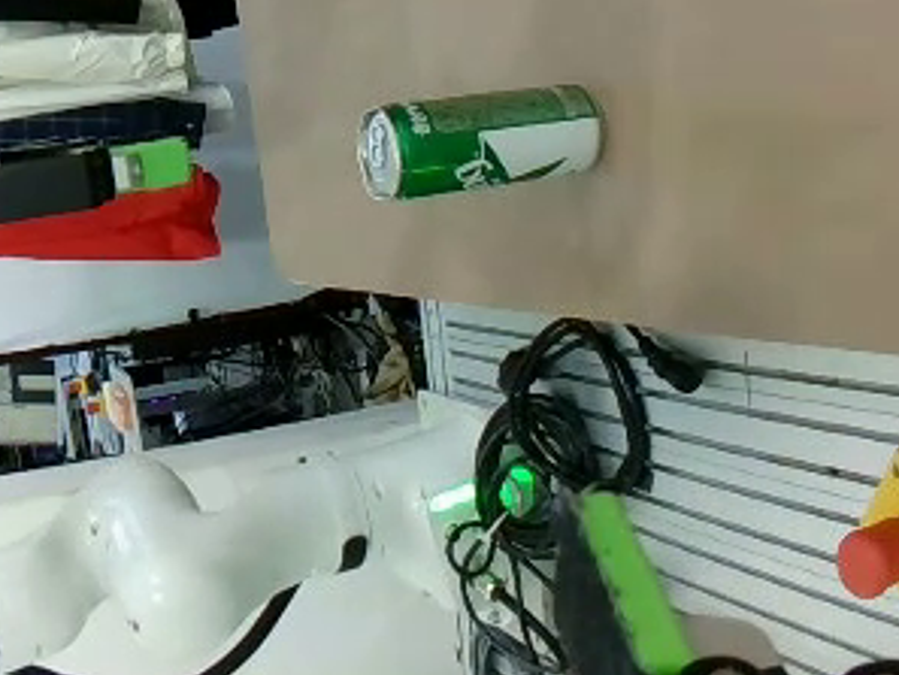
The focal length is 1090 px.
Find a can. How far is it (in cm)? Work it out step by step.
Position in the image: (479, 143)
Opposite edges: (357, 157), (601, 129)
Apparent size = √((601 - 357)² + (157 - 129)²) = 246 px
True size ≈ 14.0 cm
Distance = focal length × true size / apparent size = 1090 × 14.0 / 246 = 62.0 cm
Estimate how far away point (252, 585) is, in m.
0.927
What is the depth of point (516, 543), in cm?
94.7
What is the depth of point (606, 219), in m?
0.610
